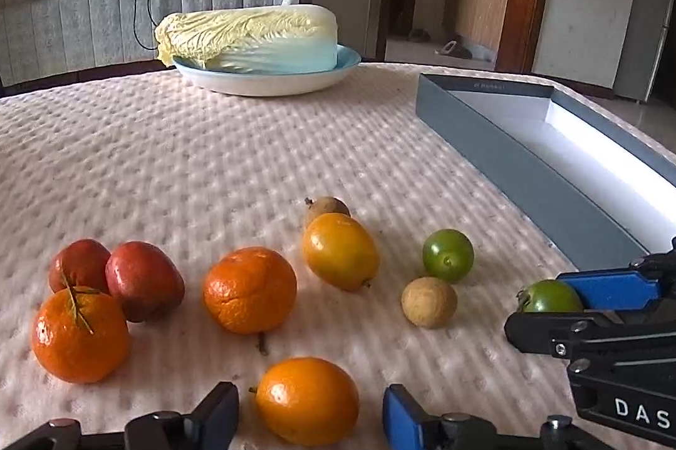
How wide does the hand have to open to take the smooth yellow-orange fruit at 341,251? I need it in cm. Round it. I'd put it at 4 cm.
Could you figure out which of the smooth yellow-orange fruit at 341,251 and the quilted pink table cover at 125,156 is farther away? The quilted pink table cover is the more distant one.
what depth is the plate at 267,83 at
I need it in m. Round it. 0.41 m.
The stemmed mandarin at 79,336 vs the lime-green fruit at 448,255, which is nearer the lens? The stemmed mandarin is nearer the lens.
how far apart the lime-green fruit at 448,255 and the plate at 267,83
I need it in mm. Somewhere around 279 mm.
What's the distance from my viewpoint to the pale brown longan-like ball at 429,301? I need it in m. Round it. It's about 0.20 m away.
